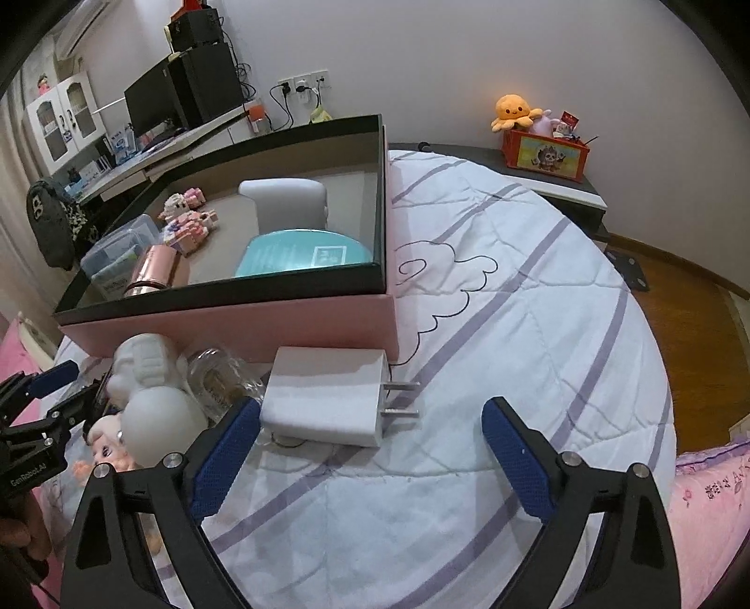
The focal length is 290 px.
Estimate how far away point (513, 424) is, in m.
0.084
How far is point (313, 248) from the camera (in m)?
0.136
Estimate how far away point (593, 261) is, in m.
0.157
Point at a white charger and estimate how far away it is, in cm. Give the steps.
Location: (321, 394)
Edges: (338, 443), (342, 348)
Size in pixels = √((342 − 338)² + (443 − 348)²) = 95 px
Actual size ≈ 3.9 cm
Depth = focal length × actual size / size in pixels = 290 × 3.9 / 95 = 11.9 cm
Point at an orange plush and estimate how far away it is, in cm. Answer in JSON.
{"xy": [511, 108], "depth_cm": 72.3}
